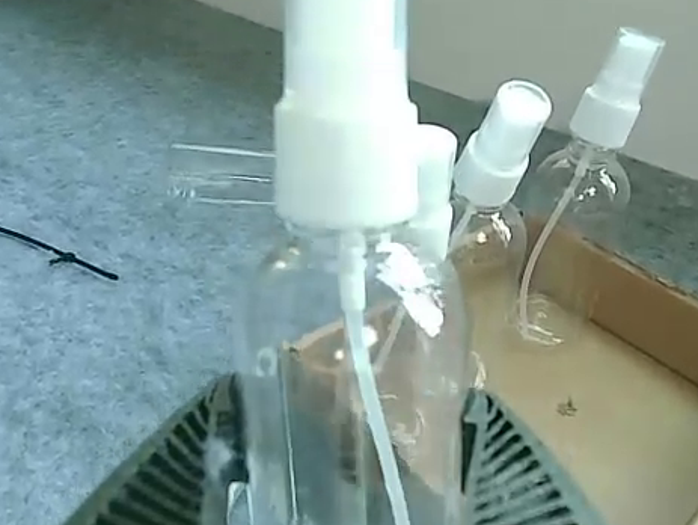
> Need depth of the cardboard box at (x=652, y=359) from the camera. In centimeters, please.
32.3 cm.
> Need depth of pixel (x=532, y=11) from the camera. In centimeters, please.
46.7 cm.
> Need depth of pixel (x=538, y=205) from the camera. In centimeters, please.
30.7 cm.
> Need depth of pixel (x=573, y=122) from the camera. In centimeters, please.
27.2 cm.
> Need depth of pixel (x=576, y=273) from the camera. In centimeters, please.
30.9 cm.
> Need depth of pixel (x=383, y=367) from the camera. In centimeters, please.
10.5 cm.
